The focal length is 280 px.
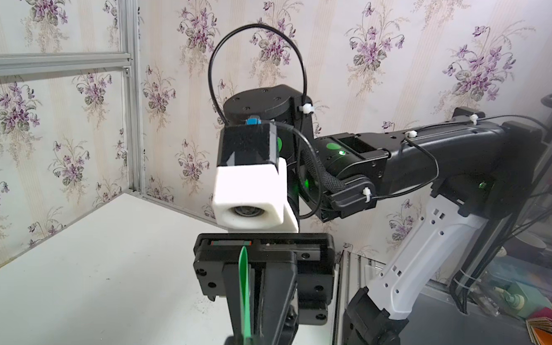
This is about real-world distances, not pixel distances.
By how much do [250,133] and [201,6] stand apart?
732 mm

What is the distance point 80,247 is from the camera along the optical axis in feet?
2.075

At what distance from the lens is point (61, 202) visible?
2.271 feet

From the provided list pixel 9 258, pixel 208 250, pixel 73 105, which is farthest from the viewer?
pixel 73 105

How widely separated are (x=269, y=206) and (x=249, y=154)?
2.7cm

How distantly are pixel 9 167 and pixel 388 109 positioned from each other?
0.872m

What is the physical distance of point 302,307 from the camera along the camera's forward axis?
0.682ft

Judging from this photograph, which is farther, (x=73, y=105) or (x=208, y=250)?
(x=73, y=105)

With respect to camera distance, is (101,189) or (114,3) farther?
(101,189)

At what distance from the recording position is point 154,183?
38.21 inches

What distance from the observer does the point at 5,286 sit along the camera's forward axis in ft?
1.633

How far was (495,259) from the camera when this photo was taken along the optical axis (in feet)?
2.844

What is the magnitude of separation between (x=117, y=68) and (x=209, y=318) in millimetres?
695

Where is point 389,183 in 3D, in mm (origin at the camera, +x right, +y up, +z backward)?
(118, -12, -307)

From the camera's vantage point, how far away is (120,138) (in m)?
0.862

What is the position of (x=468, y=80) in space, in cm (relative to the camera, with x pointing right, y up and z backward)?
(40.6, 18.0, -65.3)

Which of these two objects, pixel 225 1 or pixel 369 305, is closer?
pixel 369 305

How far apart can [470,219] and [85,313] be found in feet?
2.200

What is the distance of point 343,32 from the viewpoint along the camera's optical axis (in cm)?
68.6

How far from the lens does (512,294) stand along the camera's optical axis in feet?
2.522

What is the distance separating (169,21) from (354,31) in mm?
487

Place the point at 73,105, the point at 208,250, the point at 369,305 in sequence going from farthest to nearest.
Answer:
1. the point at 73,105
2. the point at 369,305
3. the point at 208,250

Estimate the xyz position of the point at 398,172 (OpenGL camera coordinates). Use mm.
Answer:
(128, -1, -310)
